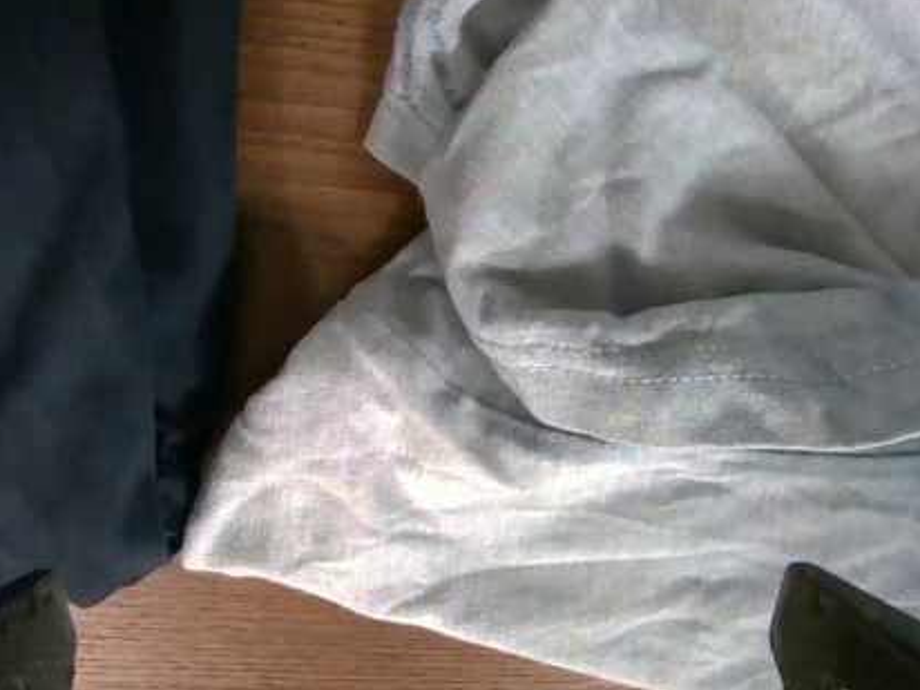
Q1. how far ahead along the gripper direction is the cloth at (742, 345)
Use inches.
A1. 2.6 inches

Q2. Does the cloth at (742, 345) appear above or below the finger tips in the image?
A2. Above

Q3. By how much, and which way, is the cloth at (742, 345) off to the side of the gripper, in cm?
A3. Right: 6.7 centimeters

